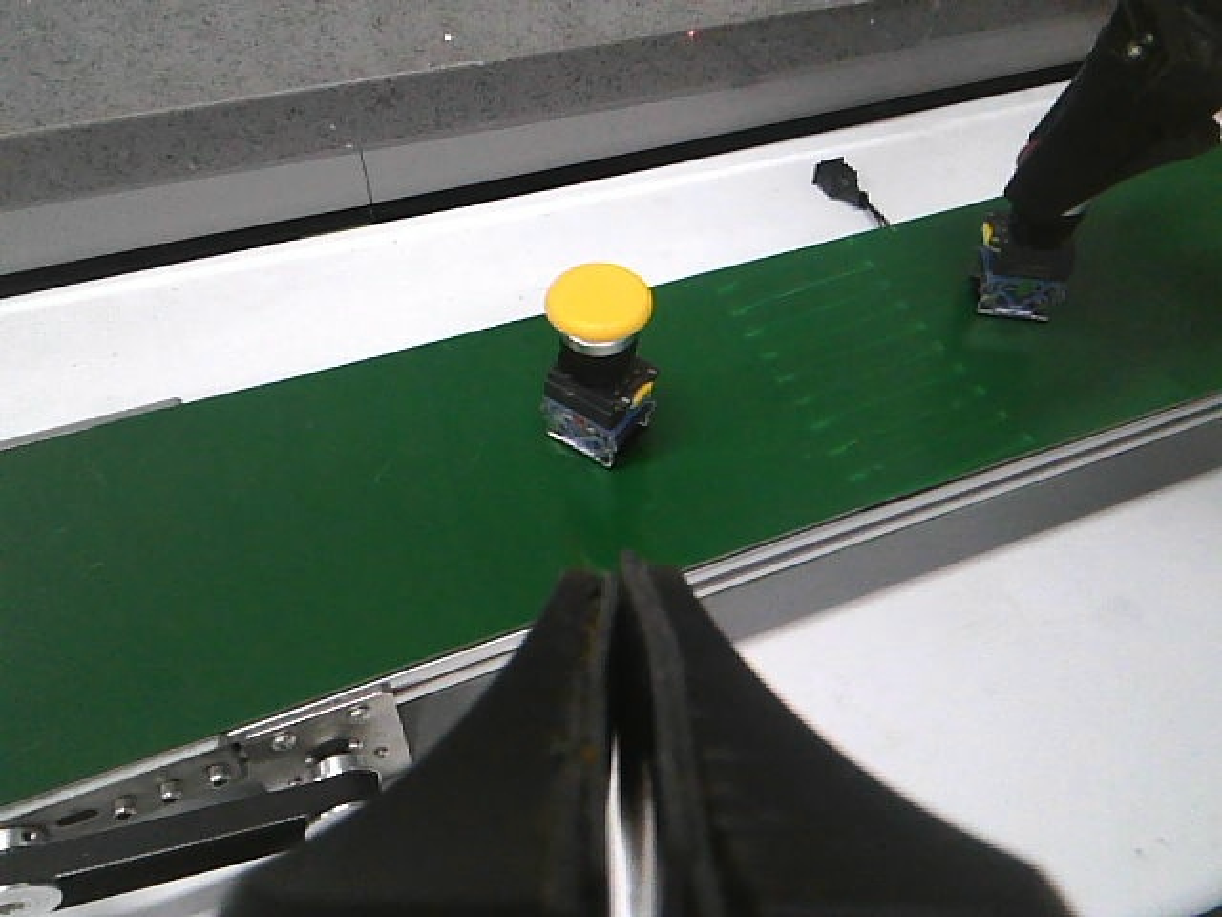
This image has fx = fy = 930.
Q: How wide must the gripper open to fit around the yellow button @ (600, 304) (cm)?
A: 3.5 cm
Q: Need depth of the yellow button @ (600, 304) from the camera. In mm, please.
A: 310 mm
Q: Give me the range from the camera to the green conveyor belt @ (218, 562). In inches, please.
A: 13.5 in
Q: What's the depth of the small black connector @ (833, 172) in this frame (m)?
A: 0.599 m
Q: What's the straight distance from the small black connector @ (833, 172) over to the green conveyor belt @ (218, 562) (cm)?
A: 43.6 cm
